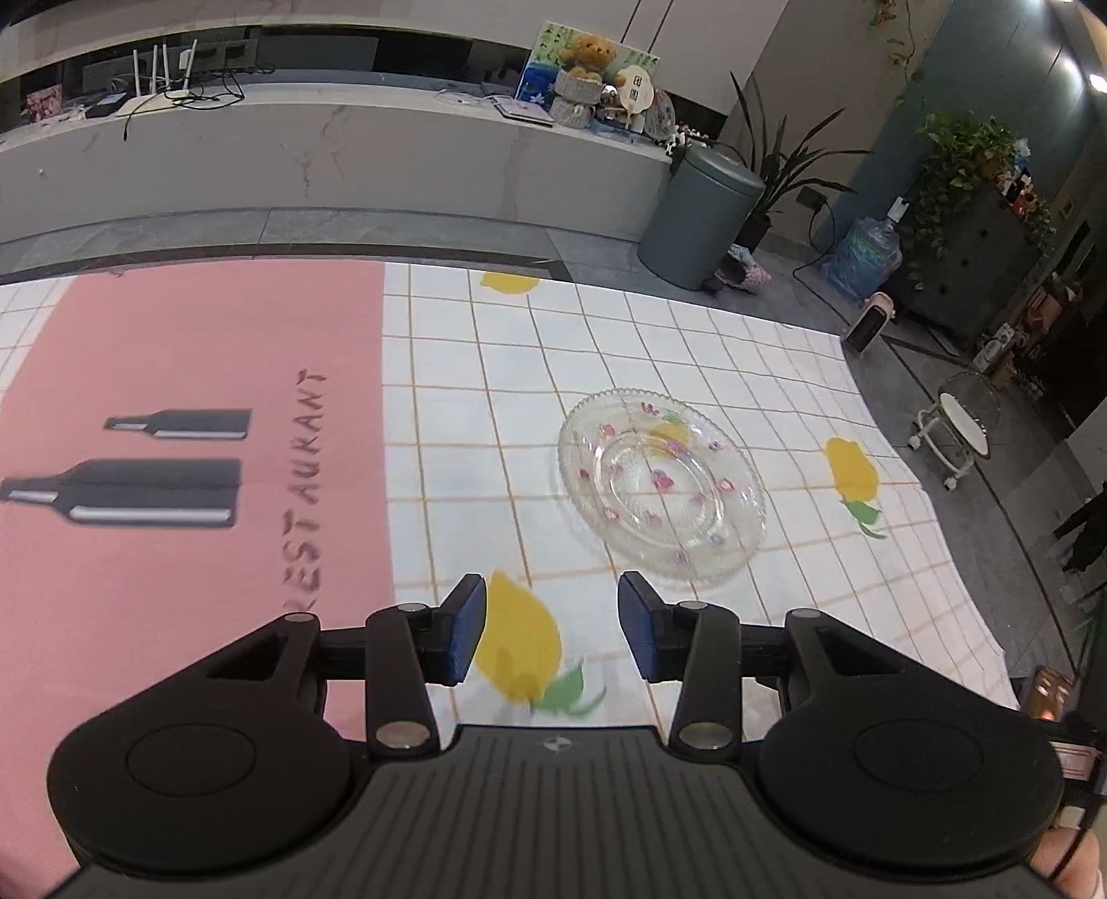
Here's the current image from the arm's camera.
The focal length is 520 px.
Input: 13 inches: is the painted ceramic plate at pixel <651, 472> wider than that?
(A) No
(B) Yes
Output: (A)
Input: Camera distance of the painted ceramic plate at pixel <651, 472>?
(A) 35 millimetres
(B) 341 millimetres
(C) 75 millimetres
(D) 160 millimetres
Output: (B)
